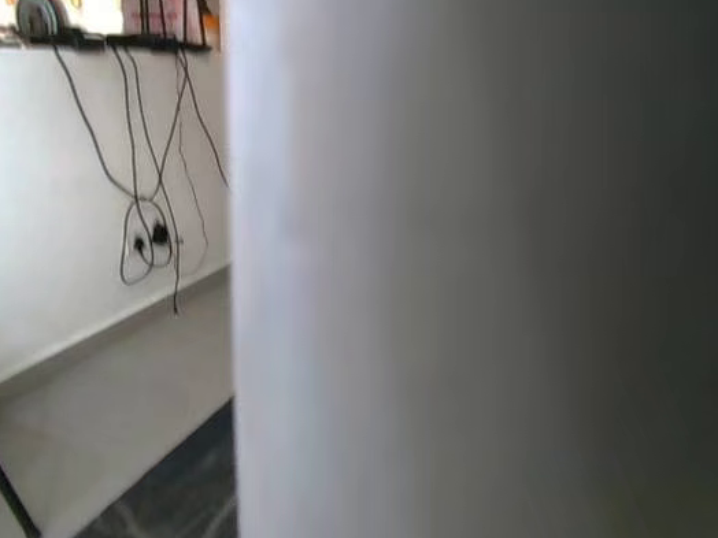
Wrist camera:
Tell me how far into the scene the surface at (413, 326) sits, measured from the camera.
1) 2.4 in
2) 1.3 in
1) 2.4 in
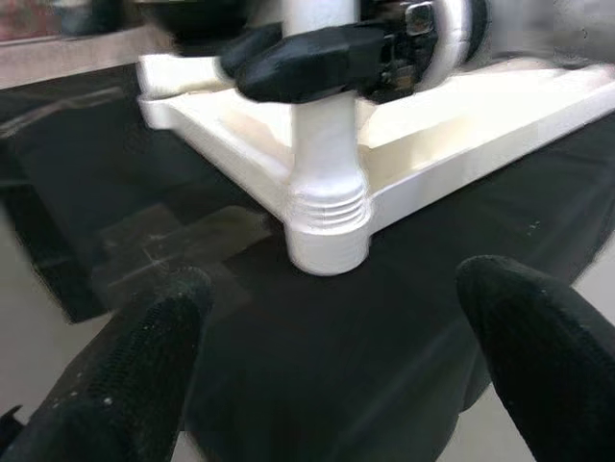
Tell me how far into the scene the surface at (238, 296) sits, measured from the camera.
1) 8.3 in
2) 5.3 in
1) 8.3 in
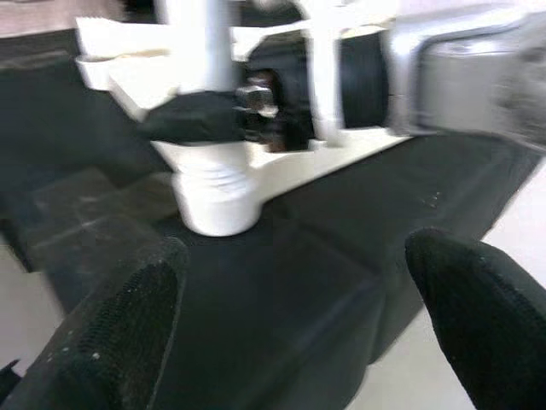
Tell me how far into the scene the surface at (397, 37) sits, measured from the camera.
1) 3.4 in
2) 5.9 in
2) 5.9 in
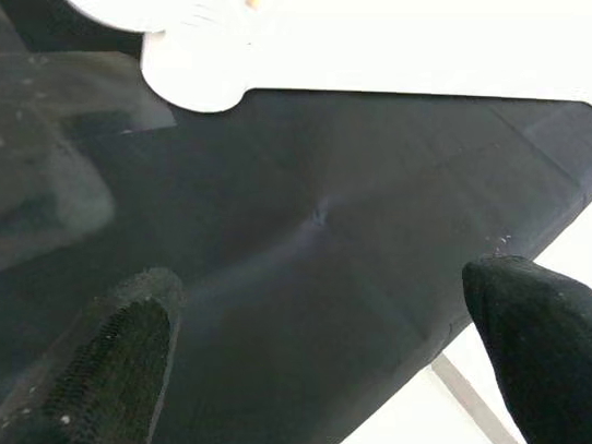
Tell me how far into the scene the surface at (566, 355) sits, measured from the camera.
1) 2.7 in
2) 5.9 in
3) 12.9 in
1) 2.7 in
